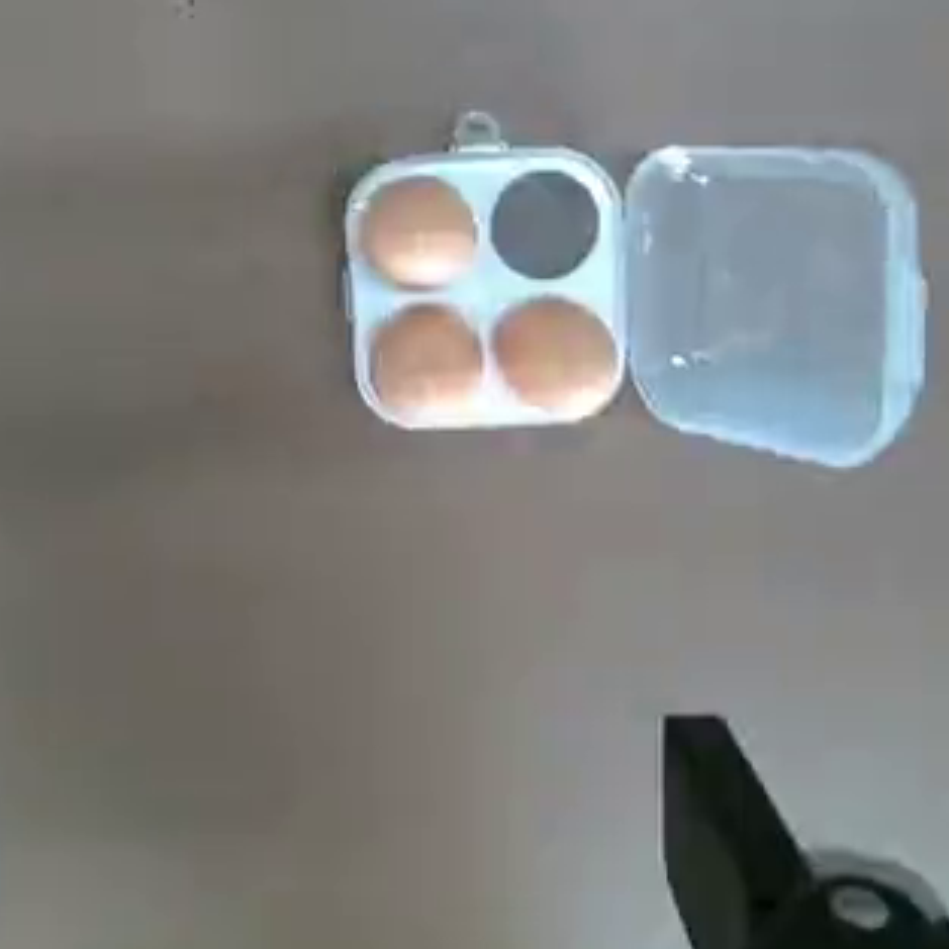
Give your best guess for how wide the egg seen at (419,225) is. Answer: 4 cm
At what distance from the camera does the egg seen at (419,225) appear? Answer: 43 cm
